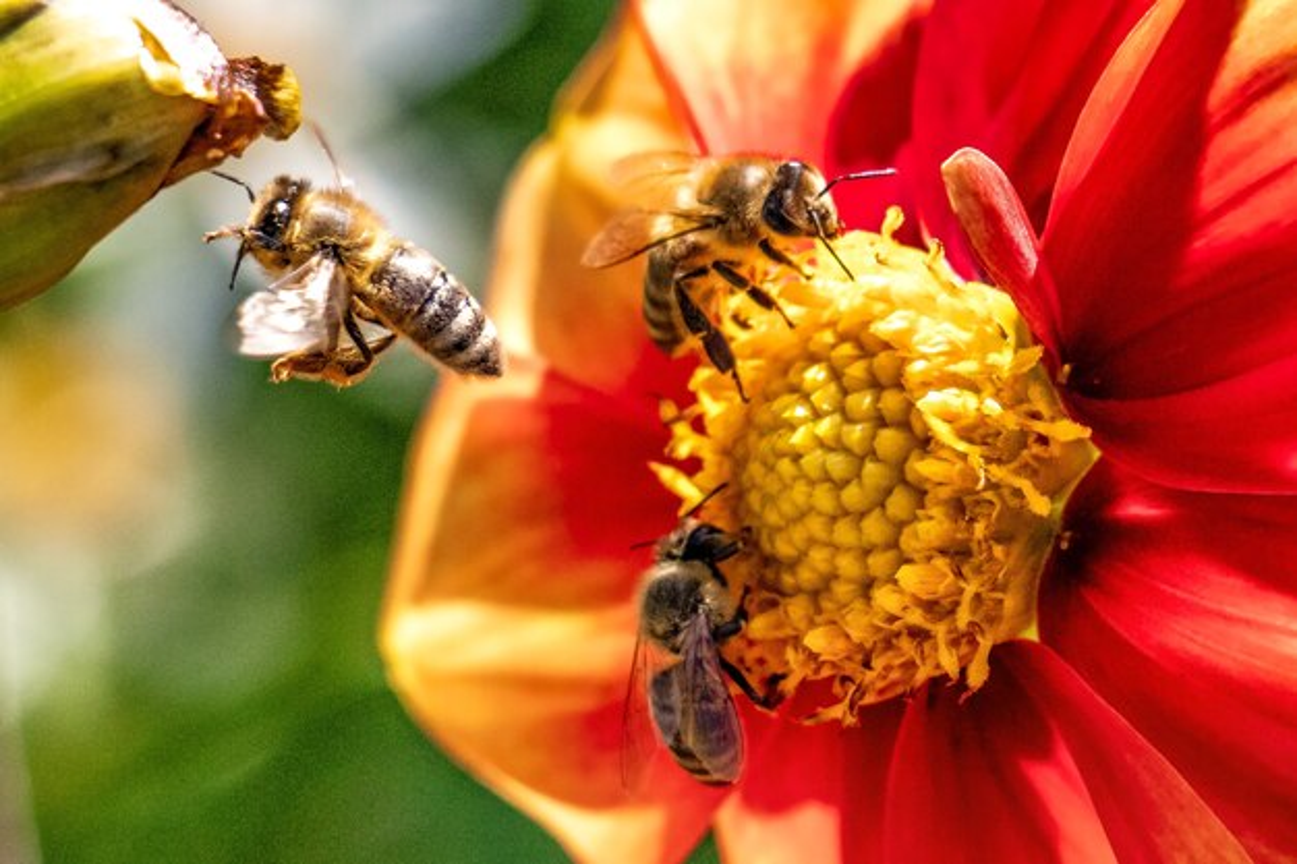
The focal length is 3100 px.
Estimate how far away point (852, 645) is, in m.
0.142
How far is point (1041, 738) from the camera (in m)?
0.136
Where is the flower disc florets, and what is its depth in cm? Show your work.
Position in the image: (879, 473)
Edges: (879, 697), (891, 212)
Span in the image = √((891 - 879)² + (697 - 212)²) = 485 px
True span ≈ 2.2 cm
Depth = focal length × true span / span in the image = 3100 × 2.2 / 485 = 14.1 cm
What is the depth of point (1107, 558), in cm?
13.5
